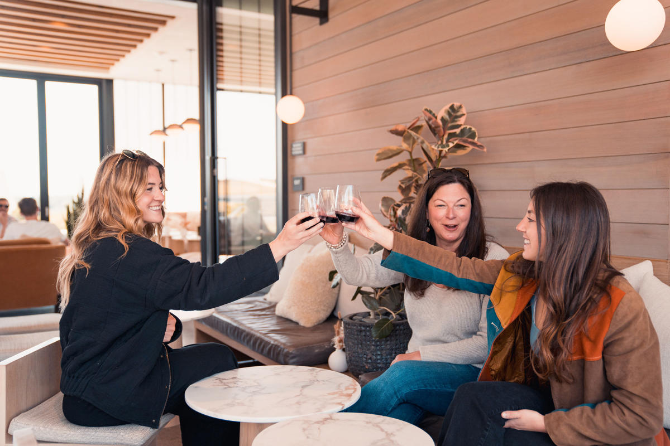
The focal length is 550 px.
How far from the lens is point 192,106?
9773 millimetres

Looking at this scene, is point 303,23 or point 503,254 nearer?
point 503,254

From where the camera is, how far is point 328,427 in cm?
131

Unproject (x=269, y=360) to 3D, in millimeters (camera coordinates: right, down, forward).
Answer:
(-328, 688, 2766)

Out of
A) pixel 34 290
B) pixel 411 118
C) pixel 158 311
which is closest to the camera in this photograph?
pixel 158 311

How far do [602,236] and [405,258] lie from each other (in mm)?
551

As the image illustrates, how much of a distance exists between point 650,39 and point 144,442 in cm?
197

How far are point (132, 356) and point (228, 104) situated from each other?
131 inches

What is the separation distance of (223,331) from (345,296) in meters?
0.79

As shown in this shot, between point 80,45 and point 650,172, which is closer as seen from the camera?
point 650,172

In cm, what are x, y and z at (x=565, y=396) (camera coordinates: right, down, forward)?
(55, 41, 132)

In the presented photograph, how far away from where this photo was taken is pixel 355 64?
3504 mm

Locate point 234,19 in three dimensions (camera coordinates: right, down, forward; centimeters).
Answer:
(-83, -168, 454)

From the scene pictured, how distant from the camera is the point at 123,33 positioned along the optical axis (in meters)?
6.06

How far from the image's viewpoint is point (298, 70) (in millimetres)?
4172

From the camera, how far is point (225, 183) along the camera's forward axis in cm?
460

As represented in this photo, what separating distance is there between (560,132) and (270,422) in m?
1.64

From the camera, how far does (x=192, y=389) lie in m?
1.58

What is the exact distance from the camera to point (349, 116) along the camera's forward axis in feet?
11.7

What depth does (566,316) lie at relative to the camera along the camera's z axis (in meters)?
1.33

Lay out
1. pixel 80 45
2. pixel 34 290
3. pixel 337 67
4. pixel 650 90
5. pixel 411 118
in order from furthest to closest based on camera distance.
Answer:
pixel 80 45 → pixel 34 290 → pixel 337 67 → pixel 411 118 → pixel 650 90

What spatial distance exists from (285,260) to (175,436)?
5.00 feet

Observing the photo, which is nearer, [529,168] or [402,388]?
[402,388]
